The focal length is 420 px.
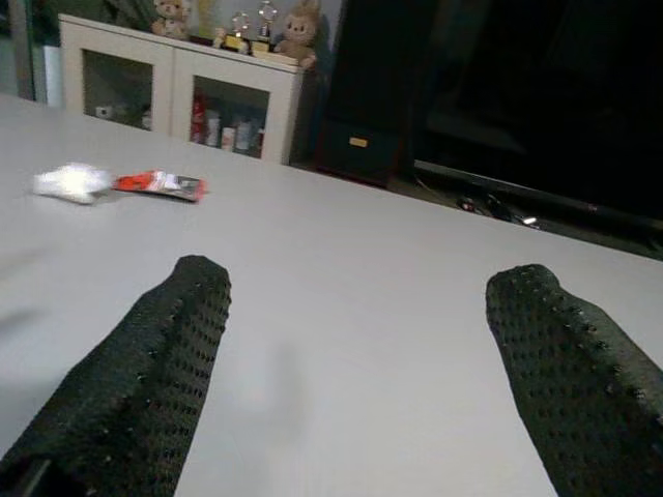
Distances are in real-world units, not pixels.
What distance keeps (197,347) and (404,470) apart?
0.199 m

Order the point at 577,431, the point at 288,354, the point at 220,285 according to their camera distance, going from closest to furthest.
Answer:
the point at 577,431 < the point at 220,285 < the point at 288,354

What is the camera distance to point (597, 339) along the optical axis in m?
0.069

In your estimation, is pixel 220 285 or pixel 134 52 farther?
pixel 134 52

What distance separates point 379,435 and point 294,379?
6.6 centimetres

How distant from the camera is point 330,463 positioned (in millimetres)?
229

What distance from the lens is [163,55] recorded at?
1.161 m

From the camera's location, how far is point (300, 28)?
1.313 meters

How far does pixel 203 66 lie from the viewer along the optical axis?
1149mm

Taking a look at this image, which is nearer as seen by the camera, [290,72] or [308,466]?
[308,466]

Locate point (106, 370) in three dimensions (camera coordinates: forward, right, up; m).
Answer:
(0.061, -0.032, -0.018)

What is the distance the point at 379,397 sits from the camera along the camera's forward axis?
283 mm

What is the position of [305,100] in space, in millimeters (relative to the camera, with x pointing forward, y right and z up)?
(1255, -64, 430)

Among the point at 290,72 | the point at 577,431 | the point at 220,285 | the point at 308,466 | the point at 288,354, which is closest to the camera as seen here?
the point at 577,431

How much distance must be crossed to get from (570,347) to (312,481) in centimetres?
18.6

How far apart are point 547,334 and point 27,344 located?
0.294 meters

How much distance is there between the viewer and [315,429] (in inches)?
9.76

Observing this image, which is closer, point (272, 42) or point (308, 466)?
point (308, 466)

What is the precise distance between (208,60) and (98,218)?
852 millimetres

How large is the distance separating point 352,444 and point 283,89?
1041mm

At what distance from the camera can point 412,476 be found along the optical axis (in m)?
0.231

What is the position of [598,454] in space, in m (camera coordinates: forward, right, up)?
(0.065, 0.042, -0.033)

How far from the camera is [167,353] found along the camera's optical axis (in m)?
0.067
